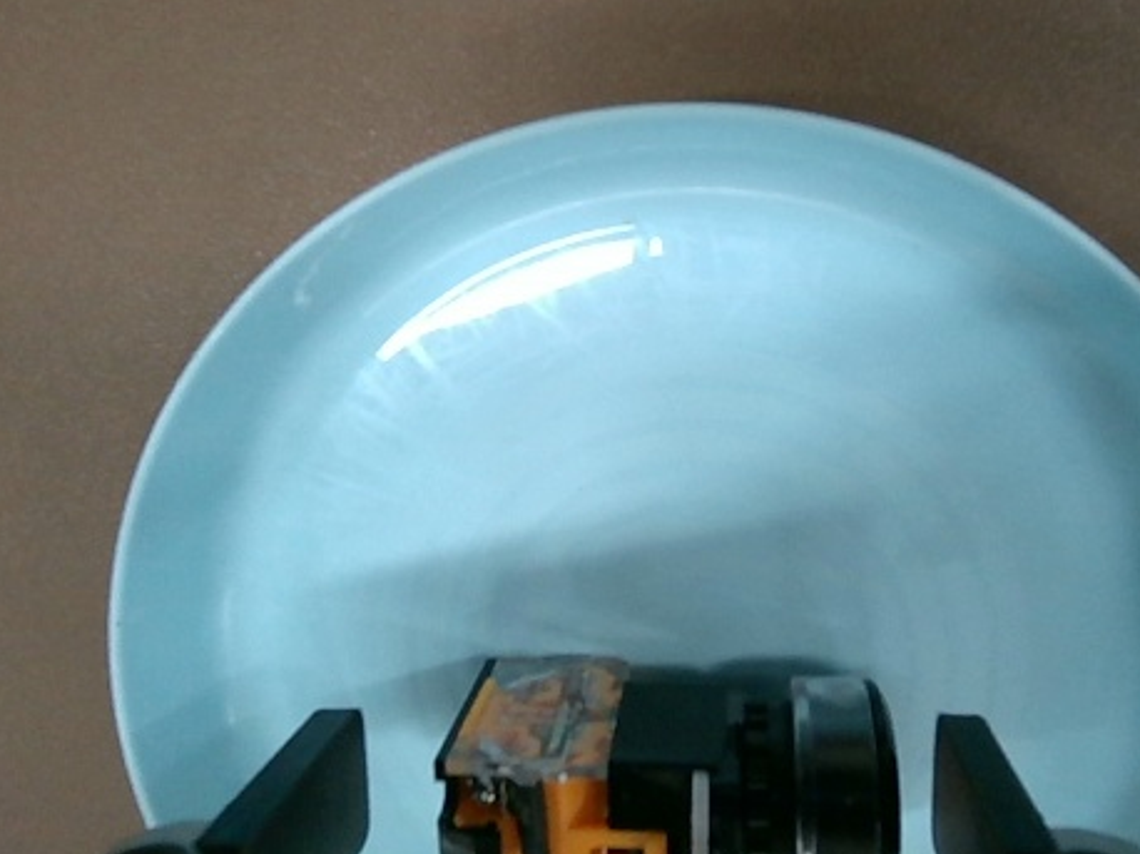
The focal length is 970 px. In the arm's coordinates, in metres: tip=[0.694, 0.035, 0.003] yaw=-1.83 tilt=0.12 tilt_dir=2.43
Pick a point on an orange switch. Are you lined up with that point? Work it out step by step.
Orange switch: at (653, 802)
Going straight down, the gripper lands at: (649, 766)
Error right in the picture ≈ 0.004 m
Error up in the picture ≈ 0.011 m (measured parallel to the ground, though from here the point appears below the landing spot)
Picture right, in the arm's axes = (cos(yaw), sin(yaw)) = (cos(-1.83), sin(-1.83)) = (-0.256, -0.967)
Picture up, in the arm's axes = (-sin(yaw), cos(yaw)) = (0.967, -0.256)
Move = error right × picture right + error up × picture up = 0.004 × (-0.256, -0.967) + 0.011 × (0.967, -0.256) = (0.010, -0.007) m
Target = tip + move = (0.694, 0.035) + (0.010, -0.007) = (0.704, 0.028) m
Distance to move = √(0.010² + (-0.007)²) = 0.012 m
Lined up (within 0.02 m)? 0.012 < 0.02, so yes
